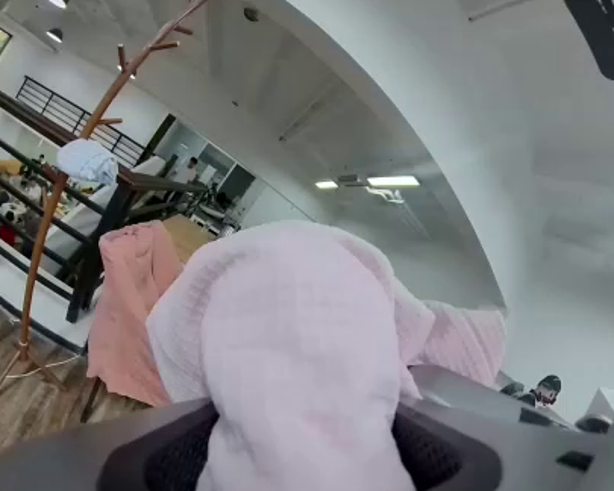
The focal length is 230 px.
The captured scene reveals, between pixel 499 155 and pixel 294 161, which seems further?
pixel 294 161

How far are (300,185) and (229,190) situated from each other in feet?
6.357

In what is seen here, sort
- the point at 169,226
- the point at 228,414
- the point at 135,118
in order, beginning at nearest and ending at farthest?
the point at 228,414
the point at 169,226
the point at 135,118

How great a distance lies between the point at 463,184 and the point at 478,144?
1.207 ft

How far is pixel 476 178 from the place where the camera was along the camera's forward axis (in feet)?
4.924

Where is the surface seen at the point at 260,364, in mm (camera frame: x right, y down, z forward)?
(-17, 42, 73)

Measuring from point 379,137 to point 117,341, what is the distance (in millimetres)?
3954

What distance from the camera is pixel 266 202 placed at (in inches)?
248.74

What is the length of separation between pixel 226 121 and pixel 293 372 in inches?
251.88

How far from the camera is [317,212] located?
6624 mm

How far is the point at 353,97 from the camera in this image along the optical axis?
3052 mm

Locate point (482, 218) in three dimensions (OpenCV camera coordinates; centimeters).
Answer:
(140.8, -26.1, 160.5)

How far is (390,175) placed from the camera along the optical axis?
3.422 meters

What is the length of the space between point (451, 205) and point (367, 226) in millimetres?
3883

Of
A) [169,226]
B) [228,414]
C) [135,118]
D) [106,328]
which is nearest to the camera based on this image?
[228,414]

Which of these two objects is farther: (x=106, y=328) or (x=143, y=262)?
(x=143, y=262)

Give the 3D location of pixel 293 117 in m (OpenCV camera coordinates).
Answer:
(-0.273, -2.676, 4.576)

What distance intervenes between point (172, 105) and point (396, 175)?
525.3 centimetres

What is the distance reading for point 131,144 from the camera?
494.4 cm

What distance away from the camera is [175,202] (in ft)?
7.179

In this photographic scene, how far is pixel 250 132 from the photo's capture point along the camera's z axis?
5579 mm

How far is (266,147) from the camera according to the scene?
583.0 cm
